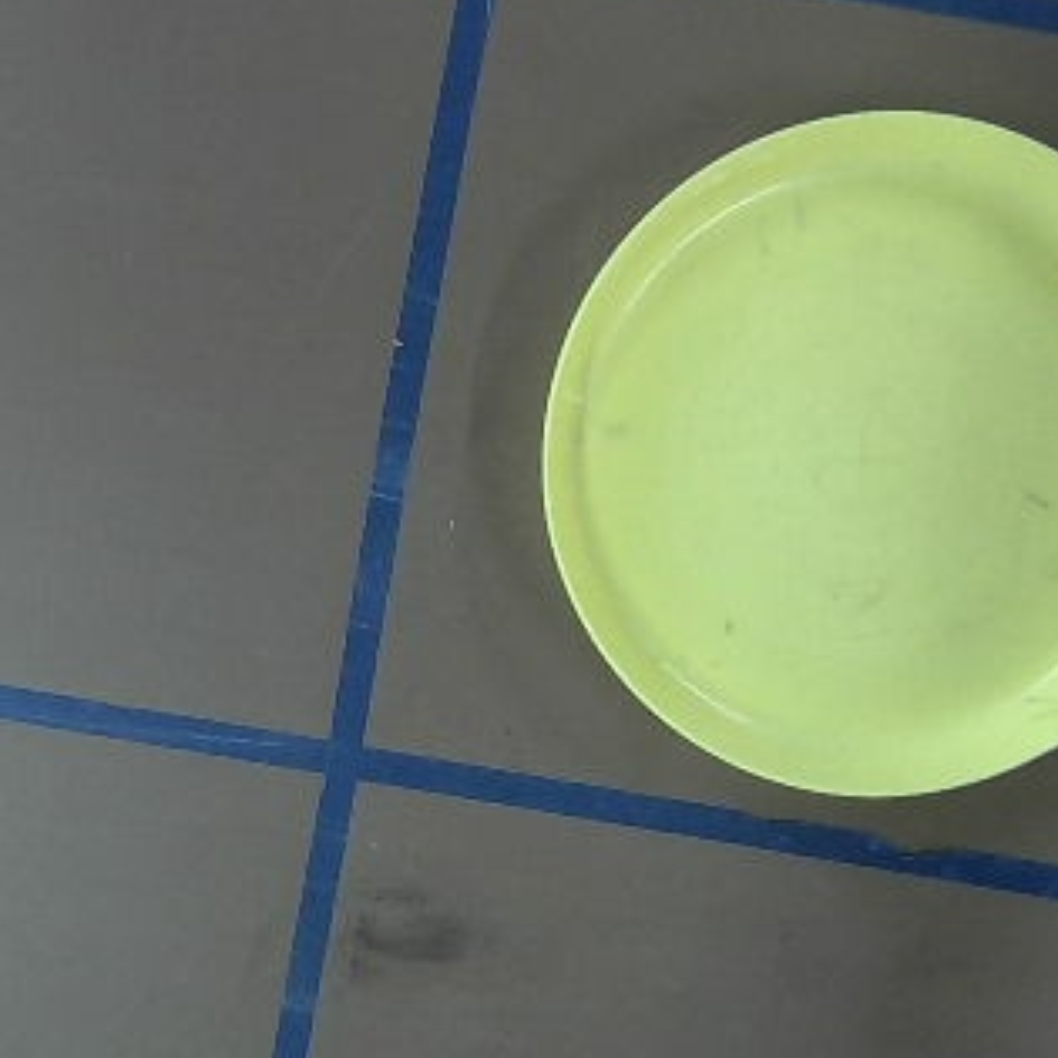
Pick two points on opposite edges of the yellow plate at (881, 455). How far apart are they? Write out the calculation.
True span ≈ 18.5 cm
Opposite edges: (885, 112), (885, 797)
Span in the image = 797 − 112 = 685 px
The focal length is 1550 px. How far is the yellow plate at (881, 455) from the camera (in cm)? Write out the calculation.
Depth = focal length × true span / span in the image = 1550 × 18.5 / 685 = 41.9 cm
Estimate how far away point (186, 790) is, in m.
0.445
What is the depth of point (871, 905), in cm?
44.4
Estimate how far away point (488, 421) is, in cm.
43.5
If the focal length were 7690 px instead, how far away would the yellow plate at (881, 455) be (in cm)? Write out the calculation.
Depth = focal length × true span / span in the image = 7690 × 18.5 / 685 = 207.7 cm
